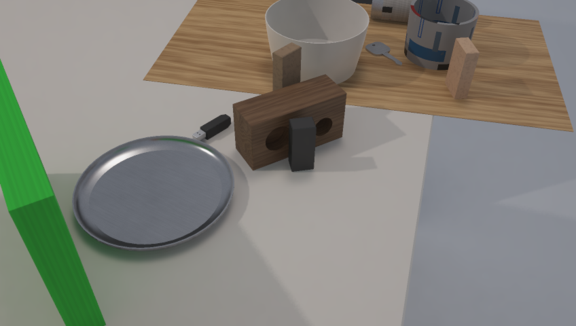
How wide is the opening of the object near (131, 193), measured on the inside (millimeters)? 146
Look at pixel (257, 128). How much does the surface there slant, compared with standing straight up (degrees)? 1
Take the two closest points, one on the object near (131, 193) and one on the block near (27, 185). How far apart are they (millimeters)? 9
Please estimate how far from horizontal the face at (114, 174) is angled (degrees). 0
